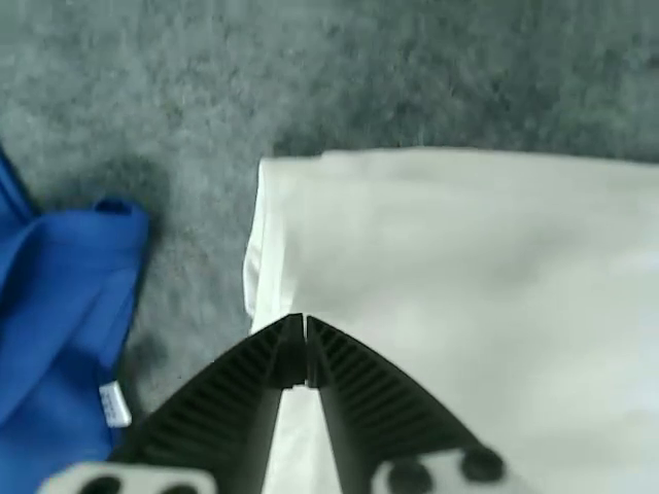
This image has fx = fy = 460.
What is the direct line distance between point column 437, row 436 and point column 334, row 382? Give it in centimeters. Answer in JSON.
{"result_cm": 2.7}
What's the camera depth reading for point column 504, row 303? Give it in centimeters. Answer in JSON.
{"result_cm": 15.8}
Estimate the camera's range to point column 273, row 222. Give it in centimeters. Answer in JSON.
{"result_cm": 15.1}
depth from camera for point column 437, row 436
Give it in centimeters. Answer in JSON.
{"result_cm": 8.3}
I'm trying to figure out if point column 481, row 359 or point column 334, row 382 is closer to the camera. Which? Answer in JSON.
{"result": "point column 334, row 382"}
What is the Euclidean distance between point column 87, row 422 and point column 481, row 359? Give it in centimeters. Answer in JSON.
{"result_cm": 13.3}
the camera and point column 167, row 84 more than 30cm apart? Answer in JSON.
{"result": false}
In this picture, how far from the camera is point column 87, row 422? Give it in centimeters. Answer in JSON.
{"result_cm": 15.3}
